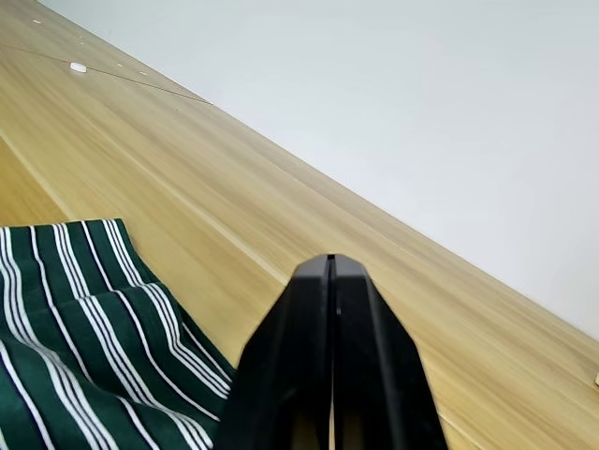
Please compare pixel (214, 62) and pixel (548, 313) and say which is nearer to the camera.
I'd say pixel (548, 313).
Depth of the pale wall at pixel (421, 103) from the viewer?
Depth: 21.7 inches.
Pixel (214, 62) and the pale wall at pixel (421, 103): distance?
approx 19.4 inches
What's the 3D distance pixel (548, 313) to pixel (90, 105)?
Roughly 35.0 inches in a straight line.
